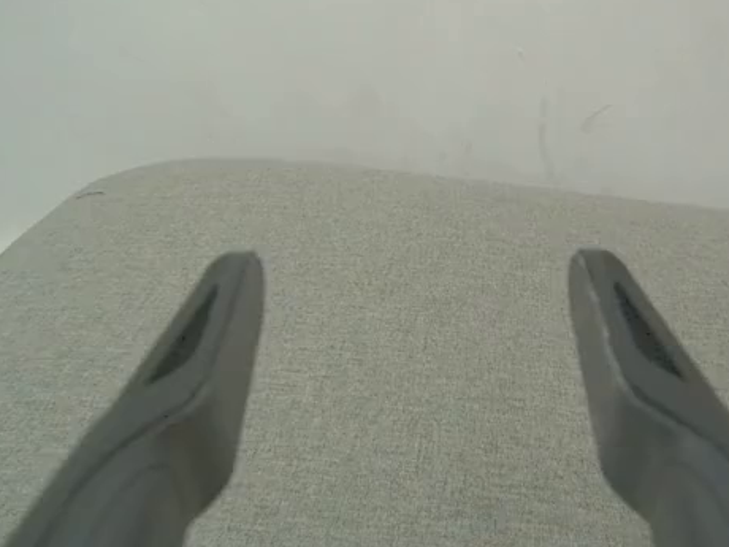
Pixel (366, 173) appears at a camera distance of 48.8 cm.
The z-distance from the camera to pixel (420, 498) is 26.7 cm.
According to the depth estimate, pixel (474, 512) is 26.0 cm from the camera.
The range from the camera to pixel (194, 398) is 8.5 cm.
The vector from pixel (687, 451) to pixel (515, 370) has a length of 25.2 cm.
